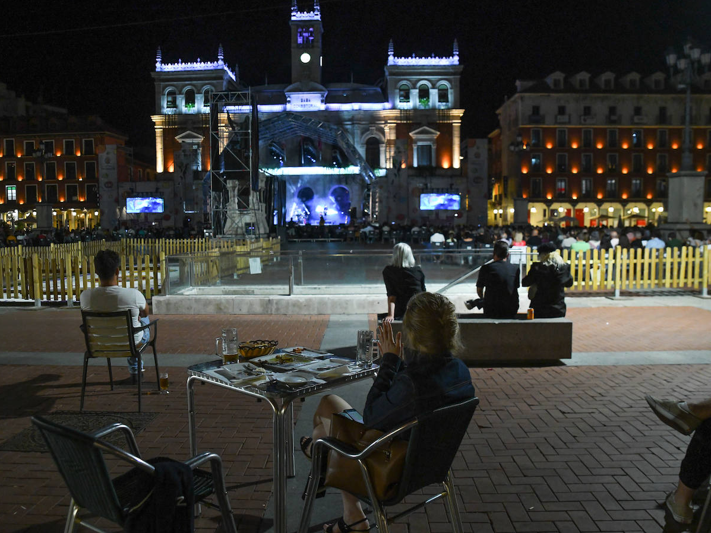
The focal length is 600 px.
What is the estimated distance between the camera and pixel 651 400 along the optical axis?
384 centimetres

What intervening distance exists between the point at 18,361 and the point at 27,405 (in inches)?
78.7

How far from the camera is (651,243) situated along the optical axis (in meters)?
15.2

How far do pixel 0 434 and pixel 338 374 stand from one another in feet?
10.3

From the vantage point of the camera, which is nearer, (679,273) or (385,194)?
(679,273)

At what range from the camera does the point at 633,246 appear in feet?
51.5

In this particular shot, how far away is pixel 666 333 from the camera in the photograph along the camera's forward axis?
8936mm

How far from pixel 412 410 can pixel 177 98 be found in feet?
190

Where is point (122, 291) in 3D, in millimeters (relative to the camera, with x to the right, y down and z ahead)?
(-2271, 246, 5785)

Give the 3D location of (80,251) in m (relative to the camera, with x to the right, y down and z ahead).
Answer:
(-8.02, -0.44, 17.27)

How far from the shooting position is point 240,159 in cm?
2356

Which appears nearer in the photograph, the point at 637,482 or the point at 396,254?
the point at 637,482

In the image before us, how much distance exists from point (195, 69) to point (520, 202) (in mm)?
31466

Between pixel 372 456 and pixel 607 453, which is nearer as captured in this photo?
pixel 372 456

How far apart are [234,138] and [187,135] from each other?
29.9 meters

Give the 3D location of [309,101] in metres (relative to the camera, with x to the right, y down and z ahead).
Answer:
(-4.12, -14.89, 53.94)

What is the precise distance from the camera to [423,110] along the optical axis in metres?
53.9

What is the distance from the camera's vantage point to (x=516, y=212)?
47802 millimetres

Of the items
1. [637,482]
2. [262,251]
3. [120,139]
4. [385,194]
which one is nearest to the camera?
[637,482]

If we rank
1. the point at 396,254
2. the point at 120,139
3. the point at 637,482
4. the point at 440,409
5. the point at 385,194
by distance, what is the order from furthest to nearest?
the point at 120,139, the point at 385,194, the point at 396,254, the point at 637,482, the point at 440,409

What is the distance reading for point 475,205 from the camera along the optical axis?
51814 millimetres

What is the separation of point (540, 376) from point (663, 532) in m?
3.25

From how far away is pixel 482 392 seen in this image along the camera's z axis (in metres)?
5.99
